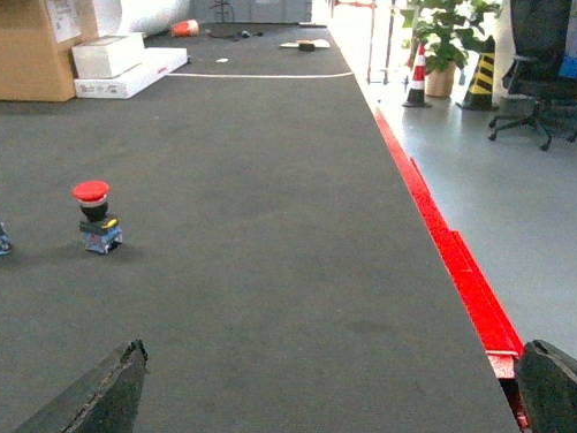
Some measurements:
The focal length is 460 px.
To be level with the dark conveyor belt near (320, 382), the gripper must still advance 19.5 cm.
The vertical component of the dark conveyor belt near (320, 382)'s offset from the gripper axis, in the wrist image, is 21.3 cm down.
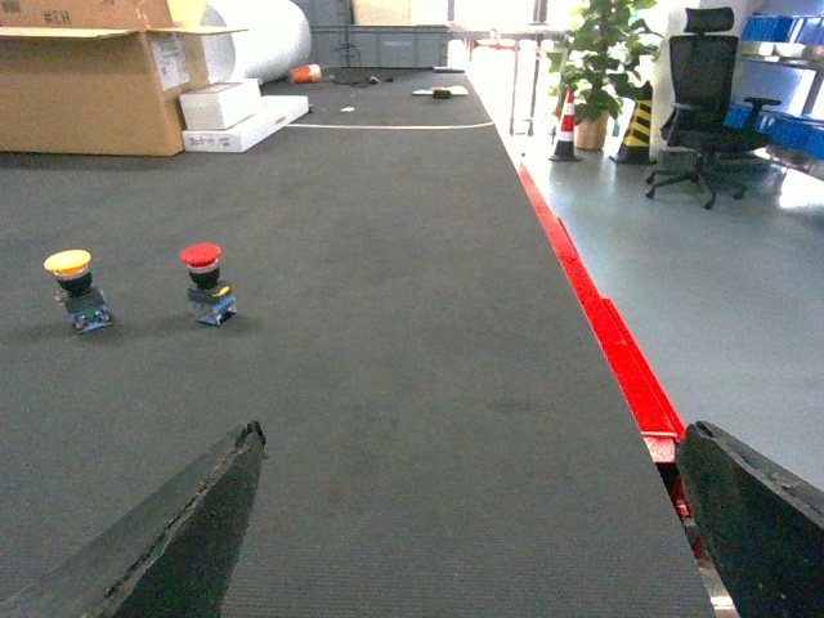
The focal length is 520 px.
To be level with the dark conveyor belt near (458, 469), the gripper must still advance 19.6 cm.
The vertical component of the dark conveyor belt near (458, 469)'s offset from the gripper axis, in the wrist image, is 21.3 cm down.
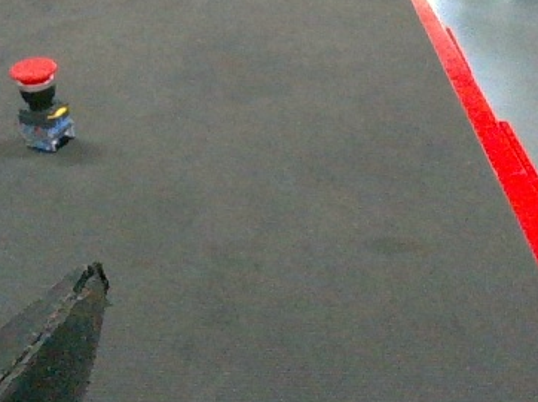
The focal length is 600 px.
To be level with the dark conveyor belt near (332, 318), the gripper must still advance 19.5 cm.
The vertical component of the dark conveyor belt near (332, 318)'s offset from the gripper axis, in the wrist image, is 21.3 cm down.
